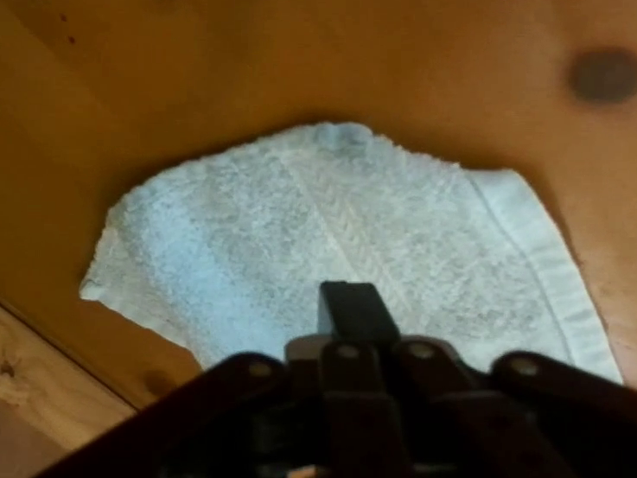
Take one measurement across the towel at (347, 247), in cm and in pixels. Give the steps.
Real size ≈ 17.6 cm
Edge pixels: (99, 239), (569, 255)
Size in pixels = √((569 − 99)² + (255 − 239)²) = 470 px
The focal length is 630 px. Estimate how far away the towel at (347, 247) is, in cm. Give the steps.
Depth = focal length × real size / size in pixels = 630 × 17.6 / 470 = 23.6 cm
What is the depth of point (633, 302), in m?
0.215
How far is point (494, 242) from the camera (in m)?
0.209
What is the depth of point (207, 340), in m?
0.272
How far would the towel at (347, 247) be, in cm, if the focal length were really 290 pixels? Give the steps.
Depth = focal length × real size / size in pixels = 290 × 17.6 / 470 = 10.9 cm
